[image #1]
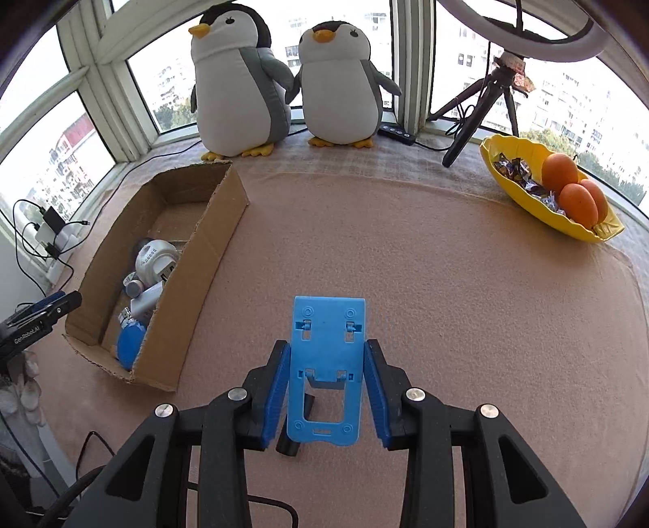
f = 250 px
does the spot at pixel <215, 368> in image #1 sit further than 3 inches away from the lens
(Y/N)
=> Y
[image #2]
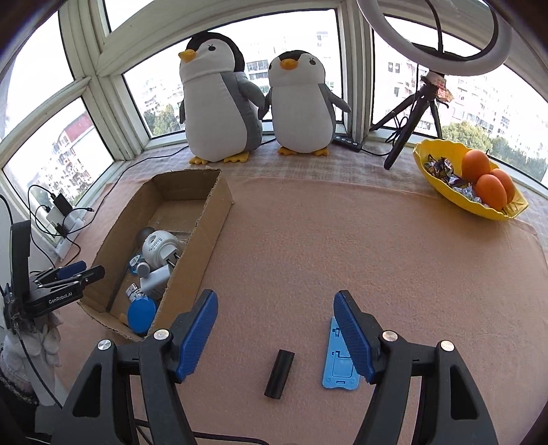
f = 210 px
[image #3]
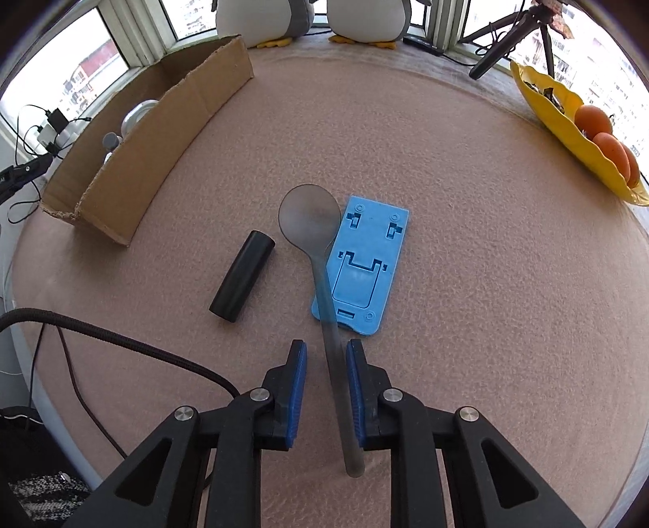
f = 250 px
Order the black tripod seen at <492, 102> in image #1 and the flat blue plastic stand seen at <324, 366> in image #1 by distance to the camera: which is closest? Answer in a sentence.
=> Of the black tripod seen at <492, 102> in image #1 and the flat blue plastic stand seen at <324, 366> in image #1, the shallower in depth is the flat blue plastic stand.
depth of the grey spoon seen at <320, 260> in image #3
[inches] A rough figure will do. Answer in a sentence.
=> Looking through the camera, the grey spoon seen at <320, 260> in image #3 is about 5 inches away.
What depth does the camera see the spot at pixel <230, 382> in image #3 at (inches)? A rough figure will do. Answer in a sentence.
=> The camera sees the spot at pixel <230, 382> in image #3 at a depth of 5 inches.
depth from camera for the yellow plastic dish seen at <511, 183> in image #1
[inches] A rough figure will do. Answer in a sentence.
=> The camera's distance to the yellow plastic dish seen at <511, 183> in image #1 comes out to 9 inches.
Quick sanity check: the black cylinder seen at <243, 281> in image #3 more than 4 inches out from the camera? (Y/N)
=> Y
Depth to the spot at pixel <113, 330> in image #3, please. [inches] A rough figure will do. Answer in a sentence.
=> From where the picture was taken, the spot at pixel <113, 330> in image #3 is about 5 inches away.
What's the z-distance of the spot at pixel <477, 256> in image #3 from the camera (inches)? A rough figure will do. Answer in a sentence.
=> From where the picture was taken, the spot at pixel <477, 256> in image #3 is about 5 inches away.
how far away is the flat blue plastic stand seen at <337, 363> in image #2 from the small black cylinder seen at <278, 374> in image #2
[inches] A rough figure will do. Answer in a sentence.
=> The small black cylinder seen at <278, 374> in image #2 and the flat blue plastic stand seen at <337, 363> in image #2 are 2 inches apart.
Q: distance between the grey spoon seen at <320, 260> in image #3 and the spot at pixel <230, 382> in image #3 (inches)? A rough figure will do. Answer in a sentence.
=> The vector from the grey spoon seen at <320, 260> in image #3 to the spot at pixel <230, 382> in image #3 has a length of 3 inches.
